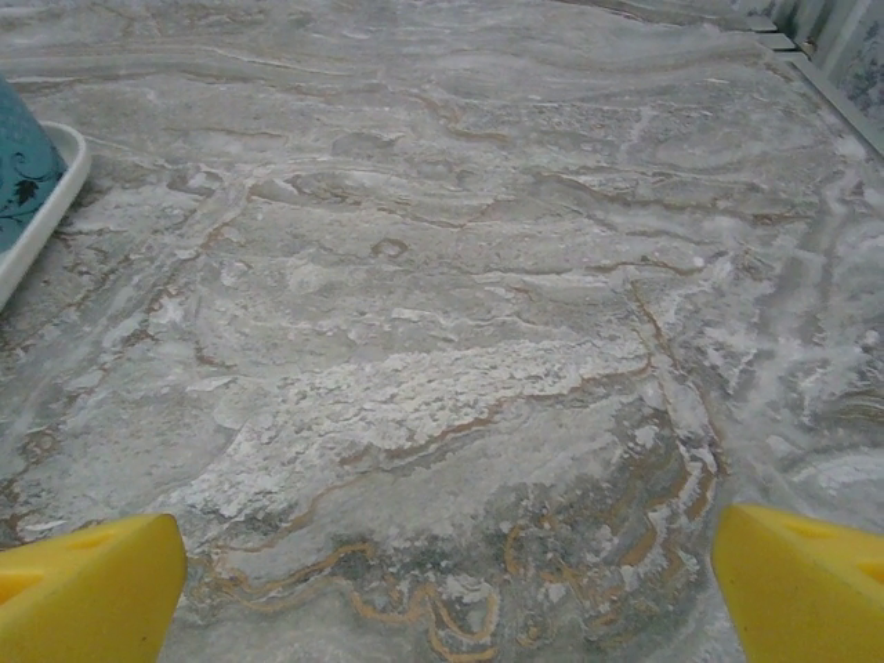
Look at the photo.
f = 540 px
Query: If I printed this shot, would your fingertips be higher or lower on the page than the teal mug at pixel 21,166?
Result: Lower
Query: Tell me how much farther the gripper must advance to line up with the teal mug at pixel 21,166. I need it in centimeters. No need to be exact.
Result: Roughly 16 centimeters
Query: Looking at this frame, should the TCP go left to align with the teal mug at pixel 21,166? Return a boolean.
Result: True
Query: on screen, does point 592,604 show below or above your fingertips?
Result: Below
